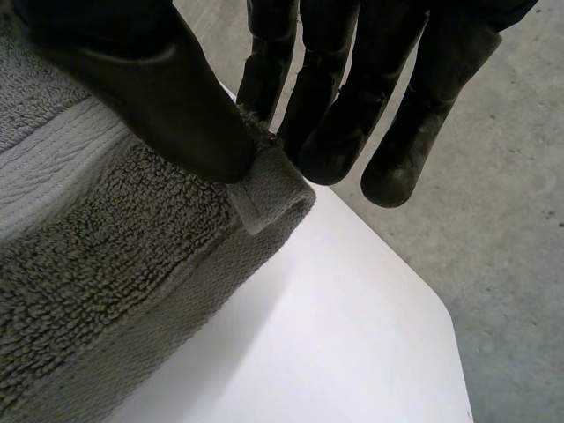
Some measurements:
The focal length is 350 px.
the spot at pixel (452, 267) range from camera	572 mm
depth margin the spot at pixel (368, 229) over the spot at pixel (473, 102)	84 mm
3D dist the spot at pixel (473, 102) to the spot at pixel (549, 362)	442 mm
